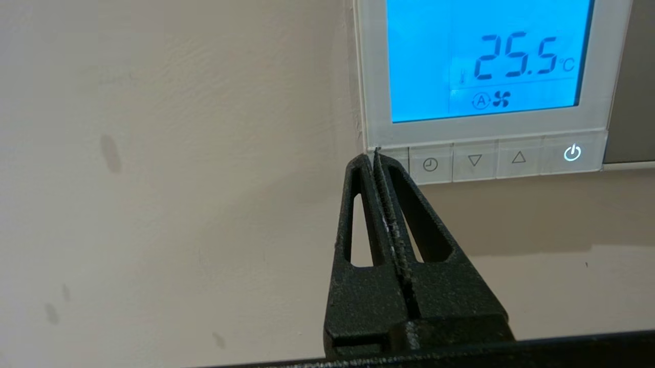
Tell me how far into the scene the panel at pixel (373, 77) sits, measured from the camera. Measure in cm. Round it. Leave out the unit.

11

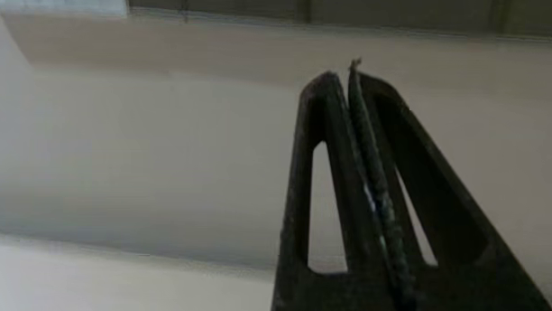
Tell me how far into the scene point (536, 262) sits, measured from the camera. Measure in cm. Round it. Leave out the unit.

36

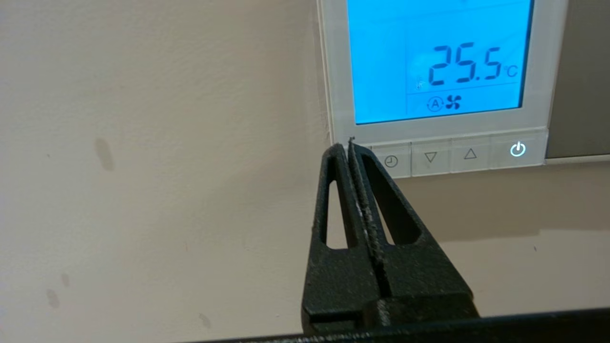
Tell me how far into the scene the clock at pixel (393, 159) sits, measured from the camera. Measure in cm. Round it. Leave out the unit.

12

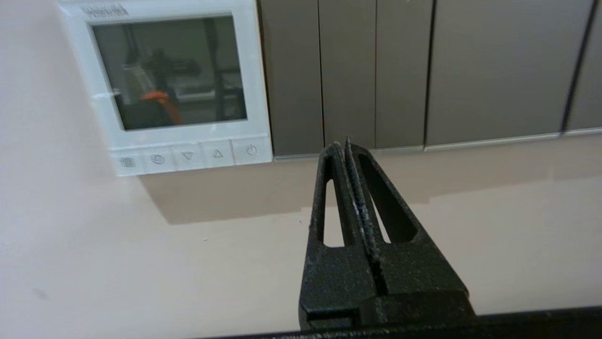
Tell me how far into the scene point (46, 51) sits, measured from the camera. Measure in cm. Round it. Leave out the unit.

14

